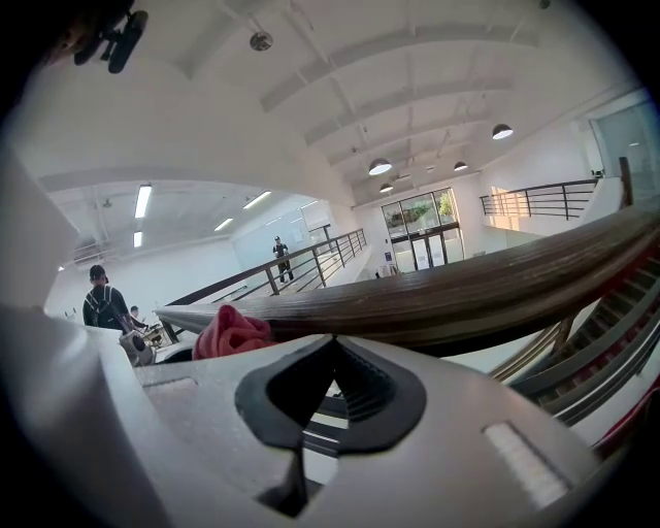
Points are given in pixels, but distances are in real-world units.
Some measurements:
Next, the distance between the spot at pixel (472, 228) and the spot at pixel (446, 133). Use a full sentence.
The distance from the spot at pixel (472, 228) to the spot at pixel (446, 133) is 4.32 m.
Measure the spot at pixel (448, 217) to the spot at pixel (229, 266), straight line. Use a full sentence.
As the crow flies, the spot at pixel (448, 217) to the spot at pixel (229, 266) is 10.38 m.
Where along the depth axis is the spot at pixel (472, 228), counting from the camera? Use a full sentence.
From the viewpoint of this photo, the spot at pixel (472, 228) is 5.71 m away.
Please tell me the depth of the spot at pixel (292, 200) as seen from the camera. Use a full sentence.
In this image, the depth of the spot at pixel (292, 200) is roughly 5.09 m.
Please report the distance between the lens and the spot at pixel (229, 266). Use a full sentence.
The camera is separated from the spot at pixel (229, 266) by 6.33 m.
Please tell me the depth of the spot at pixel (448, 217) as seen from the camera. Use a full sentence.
The camera is separated from the spot at pixel (448, 217) by 6.22 m.
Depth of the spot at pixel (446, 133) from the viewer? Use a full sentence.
The camera depth at the spot at pixel (446, 133) is 3.69 m.
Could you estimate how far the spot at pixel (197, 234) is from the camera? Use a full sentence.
The distance from the camera to the spot at pixel (197, 234) is 4.98 m.
